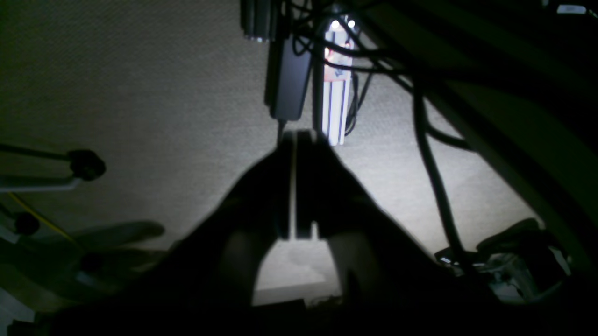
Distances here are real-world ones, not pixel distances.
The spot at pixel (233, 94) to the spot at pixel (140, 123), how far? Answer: 24.8 centimeters.
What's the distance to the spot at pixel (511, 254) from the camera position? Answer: 141.3 centimeters.
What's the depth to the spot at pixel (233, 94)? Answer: 59.5 centimeters.
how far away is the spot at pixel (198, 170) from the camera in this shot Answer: 74.6 centimeters.
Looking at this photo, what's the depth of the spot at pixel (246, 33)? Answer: 46.2 centimeters.
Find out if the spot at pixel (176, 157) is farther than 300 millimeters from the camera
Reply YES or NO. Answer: YES.
